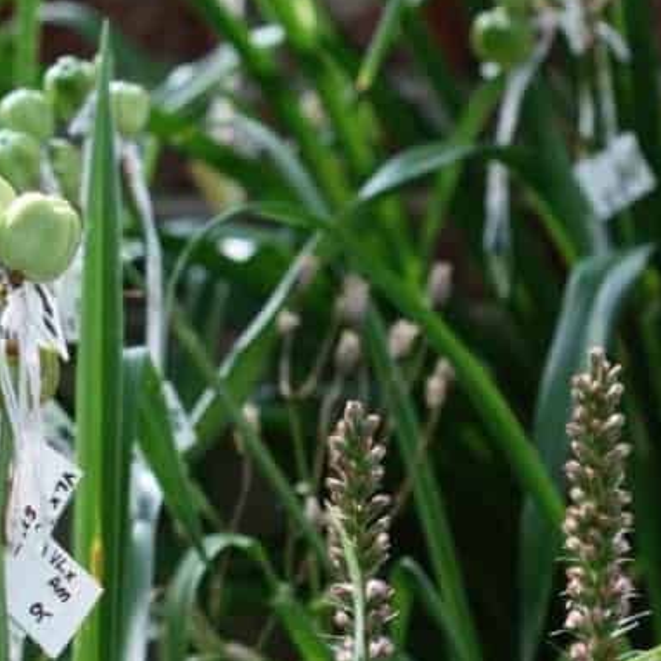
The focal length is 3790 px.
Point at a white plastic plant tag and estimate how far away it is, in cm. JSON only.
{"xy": [49, 596], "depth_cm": 111.9}
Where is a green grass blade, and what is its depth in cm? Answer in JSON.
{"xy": [99, 632], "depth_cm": 120.4}
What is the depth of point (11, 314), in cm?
108.2
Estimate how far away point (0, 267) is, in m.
1.081
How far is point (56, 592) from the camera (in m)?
1.120
